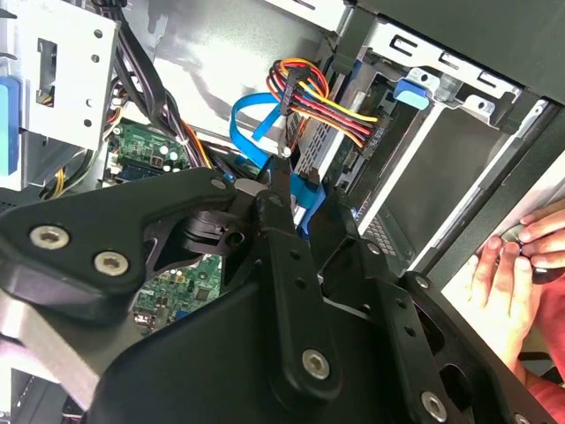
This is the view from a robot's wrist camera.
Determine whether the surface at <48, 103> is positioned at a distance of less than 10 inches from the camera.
Yes
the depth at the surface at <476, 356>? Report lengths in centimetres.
About 9.3 centimetres
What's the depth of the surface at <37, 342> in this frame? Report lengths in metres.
About 0.066 metres
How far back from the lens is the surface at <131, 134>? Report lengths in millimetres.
About 316 millimetres
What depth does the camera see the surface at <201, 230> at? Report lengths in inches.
About 4.3 inches
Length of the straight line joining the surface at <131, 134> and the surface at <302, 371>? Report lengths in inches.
About 12.0 inches
